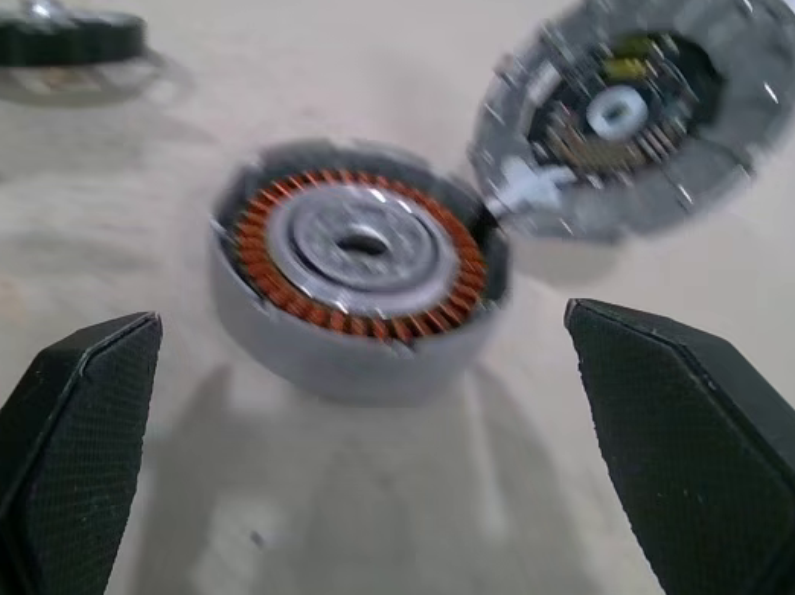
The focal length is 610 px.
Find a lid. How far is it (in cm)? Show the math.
Location: (644, 99)
Edge pixels: (573, 8), (707, 204)
Size in pixels = √((707 - 573)² + (204 - 8)²) = 237 px
Real size ≈ 6.2 cm
Distance = focal length × real size / size in pixels = 610 × 6.2 / 237 = 16.0 cm
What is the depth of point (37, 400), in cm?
6.9
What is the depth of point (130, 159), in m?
0.23
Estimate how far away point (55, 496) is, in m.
0.06
